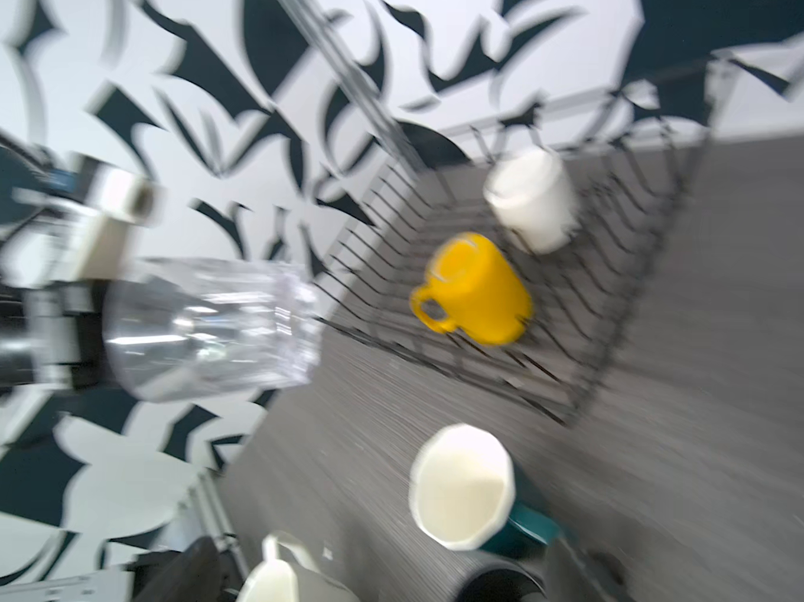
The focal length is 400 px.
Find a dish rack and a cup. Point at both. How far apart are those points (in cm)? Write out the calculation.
Dish rack: pixel (583, 282), depth ≈ 45.1 cm
Cup: pixel (477, 503), depth ≈ 32.2 cm
Difference in the image plane ≈ 23.6 cm
Depth difference = 45.1 - 32.2 = 12.9 cm
Straight-line distance = sqrt(difference in the image plane^2 + depth difference^2) = sqrt(23.6^2 + 12.9^2) = 26.9 cm
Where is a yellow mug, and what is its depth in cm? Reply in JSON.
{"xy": [474, 284], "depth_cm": 39.1}
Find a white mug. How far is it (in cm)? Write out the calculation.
Location: (529, 190)
Edge pixels: (513, 157), (554, 250)
Apparent size = sqrt((554 - 513)^2 + (250 - 157)^2) = 102 px
Actual size ≈ 11.2 cm
Distance from the camera = focal length * actual size / apparent size = 400 * 11.2 / 102 = 43.9 cm
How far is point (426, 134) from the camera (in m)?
0.774
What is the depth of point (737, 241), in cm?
37.4
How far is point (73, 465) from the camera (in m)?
0.625
